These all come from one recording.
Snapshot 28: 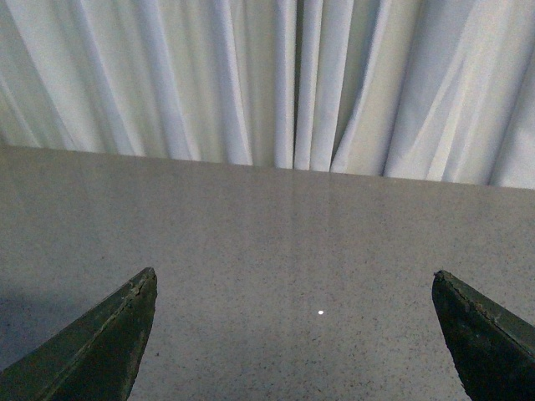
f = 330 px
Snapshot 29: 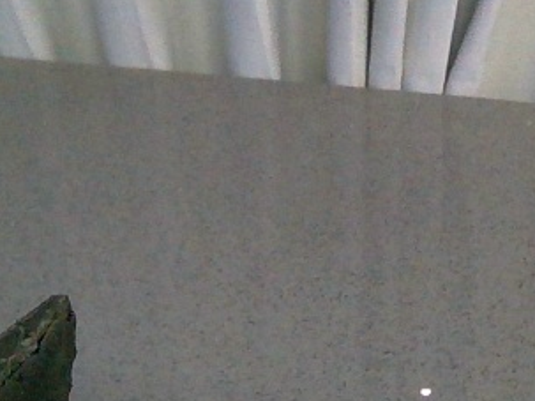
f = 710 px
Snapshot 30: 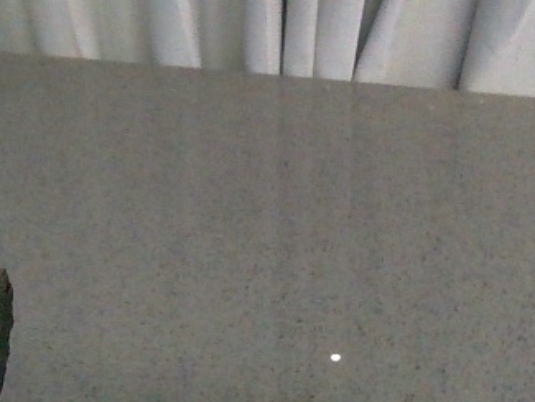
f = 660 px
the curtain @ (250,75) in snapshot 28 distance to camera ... 62.2 cm
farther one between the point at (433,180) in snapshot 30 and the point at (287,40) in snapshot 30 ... the point at (287,40) in snapshot 30
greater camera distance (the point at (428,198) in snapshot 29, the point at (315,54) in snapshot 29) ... the point at (315,54) in snapshot 29
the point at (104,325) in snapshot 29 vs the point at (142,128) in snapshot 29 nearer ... the point at (104,325) in snapshot 29
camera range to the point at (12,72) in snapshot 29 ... 73.6 cm
